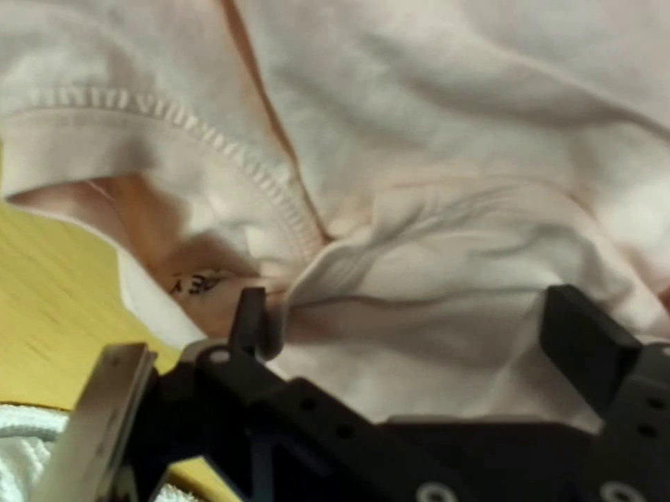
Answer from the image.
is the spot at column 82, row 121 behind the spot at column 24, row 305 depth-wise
Nope.
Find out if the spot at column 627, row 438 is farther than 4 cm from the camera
Yep.
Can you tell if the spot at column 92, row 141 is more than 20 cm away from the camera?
Nope.
